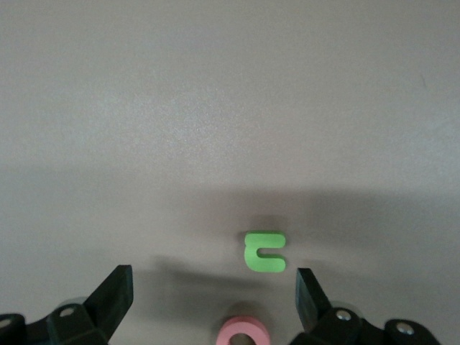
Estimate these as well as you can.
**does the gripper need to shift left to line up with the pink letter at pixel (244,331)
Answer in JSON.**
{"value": false}

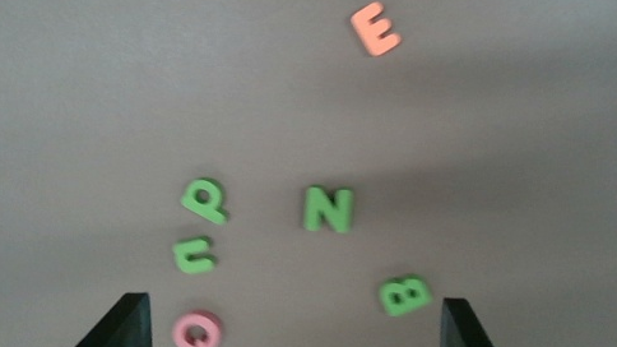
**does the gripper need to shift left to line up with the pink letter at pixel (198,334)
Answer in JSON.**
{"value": true}

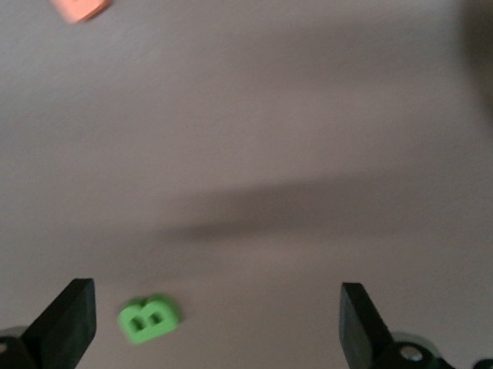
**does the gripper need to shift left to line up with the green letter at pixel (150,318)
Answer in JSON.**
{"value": true}

